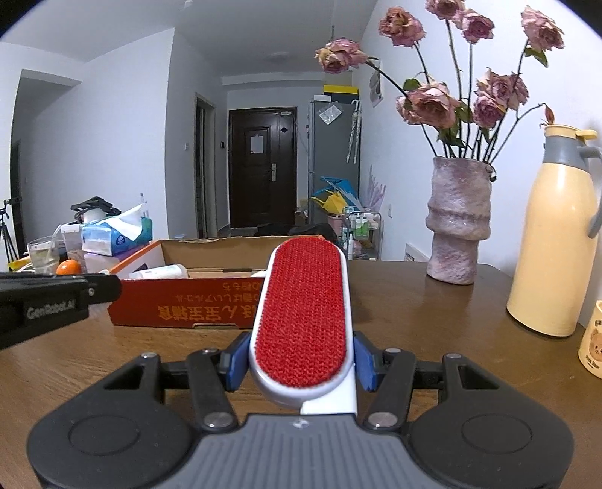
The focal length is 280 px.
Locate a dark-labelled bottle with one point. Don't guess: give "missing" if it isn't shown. missing
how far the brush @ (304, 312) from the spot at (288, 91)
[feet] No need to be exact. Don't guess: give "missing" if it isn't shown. 16
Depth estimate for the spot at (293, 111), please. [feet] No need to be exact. 14
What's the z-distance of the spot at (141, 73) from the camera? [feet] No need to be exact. 7
